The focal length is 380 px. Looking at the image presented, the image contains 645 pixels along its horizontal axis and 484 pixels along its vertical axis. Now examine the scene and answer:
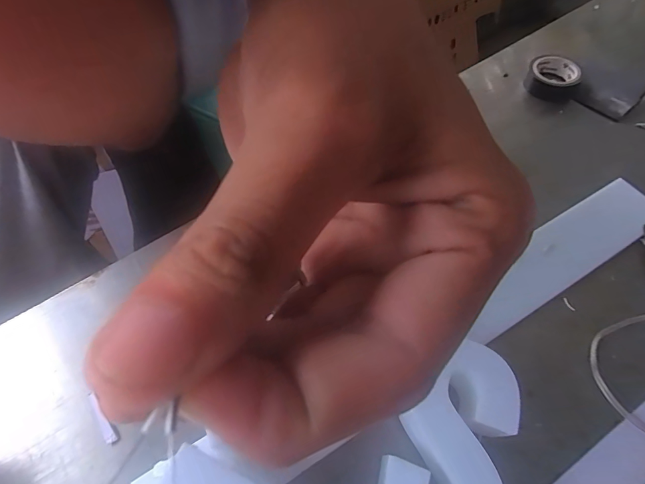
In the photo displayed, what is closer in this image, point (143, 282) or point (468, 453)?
point (468, 453)

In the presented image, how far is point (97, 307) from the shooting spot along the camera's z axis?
30.3 cm

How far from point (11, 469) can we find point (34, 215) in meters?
0.240

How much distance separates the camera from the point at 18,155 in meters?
0.349

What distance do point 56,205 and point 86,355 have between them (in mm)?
191

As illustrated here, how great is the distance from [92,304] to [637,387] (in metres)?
0.399

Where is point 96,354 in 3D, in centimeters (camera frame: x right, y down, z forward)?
(-16.9, 8.4, 29.1)

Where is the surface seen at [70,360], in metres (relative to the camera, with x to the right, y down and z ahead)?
(-0.185, 0.086, 0.286)

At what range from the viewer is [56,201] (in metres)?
0.399

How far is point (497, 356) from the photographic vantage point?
9.00 inches

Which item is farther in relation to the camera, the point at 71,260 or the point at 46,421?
the point at 71,260

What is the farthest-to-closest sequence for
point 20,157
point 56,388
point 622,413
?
point 20,157, point 56,388, point 622,413

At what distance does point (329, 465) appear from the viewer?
225mm

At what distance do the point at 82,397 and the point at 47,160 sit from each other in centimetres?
23.1

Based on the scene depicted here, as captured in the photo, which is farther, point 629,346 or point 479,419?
point 629,346

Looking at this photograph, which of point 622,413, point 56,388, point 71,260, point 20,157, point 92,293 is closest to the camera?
point 622,413

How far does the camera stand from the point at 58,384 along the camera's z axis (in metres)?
0.276

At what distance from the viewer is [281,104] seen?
0.067 meters

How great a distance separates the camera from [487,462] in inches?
7.88

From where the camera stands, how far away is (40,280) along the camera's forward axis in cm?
41.0

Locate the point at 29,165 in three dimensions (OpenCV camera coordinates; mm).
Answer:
(-269, -70, 359)

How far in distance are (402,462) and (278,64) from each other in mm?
205

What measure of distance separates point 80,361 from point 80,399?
0.089ft
